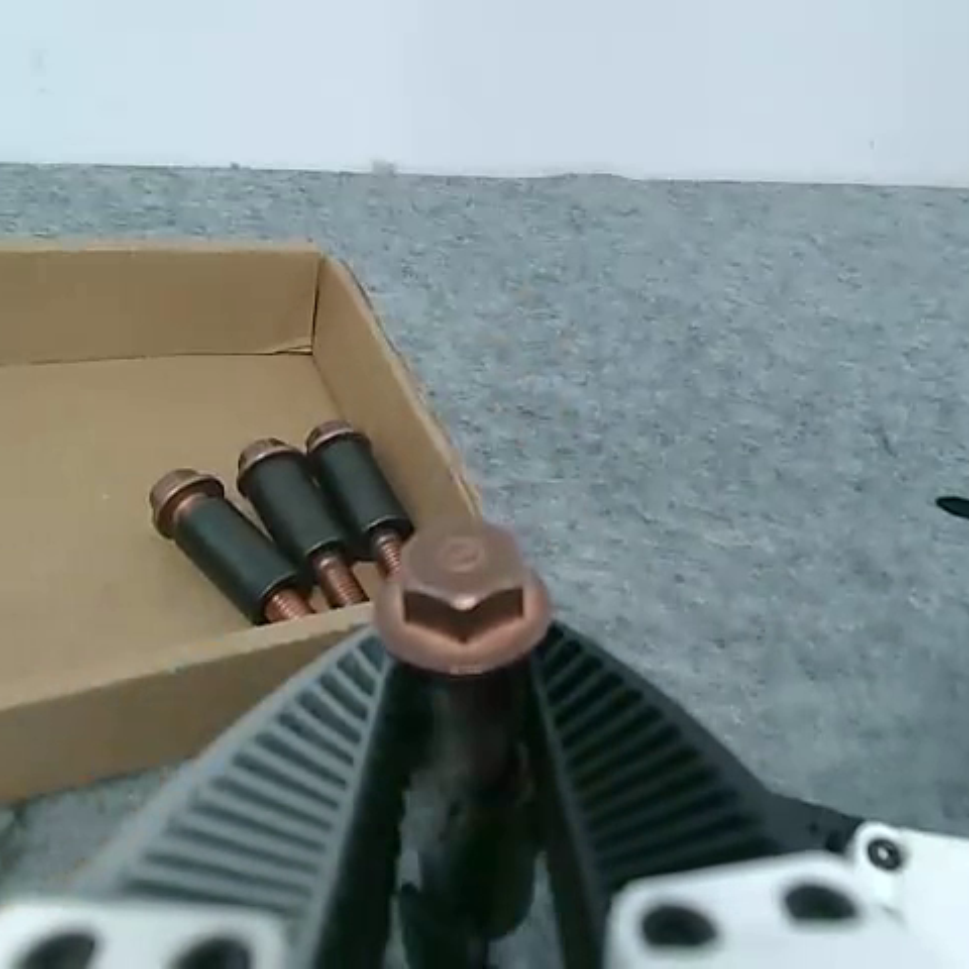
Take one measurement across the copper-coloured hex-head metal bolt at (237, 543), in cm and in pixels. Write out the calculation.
True size ≈ 1.6 cm
Opposite edges: (207, 575), (254, 527)
Size in the image = √((254 − 207)² + (575 − 527)²) = 67 px
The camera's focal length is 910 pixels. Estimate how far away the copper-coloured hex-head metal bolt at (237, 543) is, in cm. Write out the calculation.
Distance from the camera = focal length × true size / size in the image = 910 × 1.6 / 67 = 21.7 cm
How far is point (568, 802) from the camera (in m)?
0.090
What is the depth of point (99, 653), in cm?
21.7
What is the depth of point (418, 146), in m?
0.444
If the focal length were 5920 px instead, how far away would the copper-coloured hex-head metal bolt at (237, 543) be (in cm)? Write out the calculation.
Distance from the camera = focal length × true size / size in the image = 5920 × 1.6 / 67 = 141.4 cm
